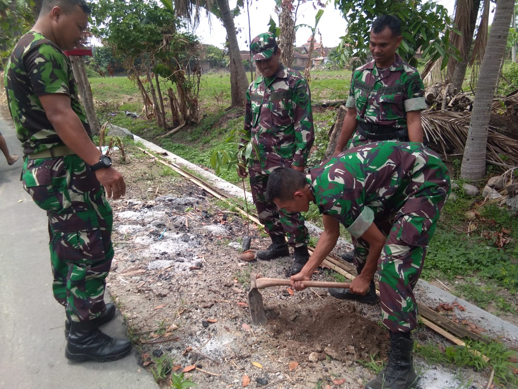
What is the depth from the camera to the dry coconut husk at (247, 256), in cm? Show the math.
Edge pixels: (239, 256), (255, 255)
True size across the view ~ 15.5 cm
Size in the image = sqrt((255 - 239)**2 + (256 - 255)**2) = 16 px
Focal length ~ 350 px
Distance = focal length * true size / size in the image = 350 * 15.5 / 16 = 339.1 cm
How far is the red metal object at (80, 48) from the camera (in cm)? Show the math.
Edge pixels: (63, 52), (92, 52)
True size across the view ~ 28.9 cm
Size in the image = 92 - 63 = 29 px
Distance = focal length * true size / size in the image = 350 * 28.9 / 29 = 348.8 cm
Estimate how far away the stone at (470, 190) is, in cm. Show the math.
Edge pixels: (462, 188), (479, 191)
True size across the view ~ 21.1 cm
Size in the image = sqrt((479 - 462)**2 + (191 - 188)**2) = 17 px
Distance = focal length * true size / size in the image = 350 * 21.1 / 17 = 434.4 cm
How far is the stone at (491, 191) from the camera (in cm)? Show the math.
Edge pixels: (483, 188), (500, 197)
True size across the view ~ 23.0 cm
Size in the image = sqrt((500 - 483)**2 + (197 - 188)**2) = 19 px
Distance = focal length * true size / size in the image = 350 * 23.0 / 19 = 423.7 cm
